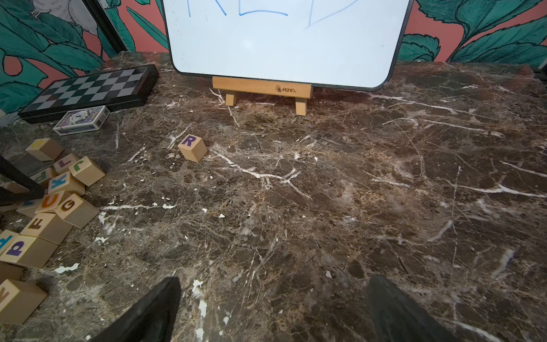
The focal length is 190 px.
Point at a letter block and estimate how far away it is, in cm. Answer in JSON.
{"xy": [192, 147], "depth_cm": 30.9}
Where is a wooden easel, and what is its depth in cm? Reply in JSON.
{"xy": [299, 90], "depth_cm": 32.4}
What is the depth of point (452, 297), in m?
0.187
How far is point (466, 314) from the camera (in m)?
0.179
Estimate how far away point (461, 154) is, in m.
0.282
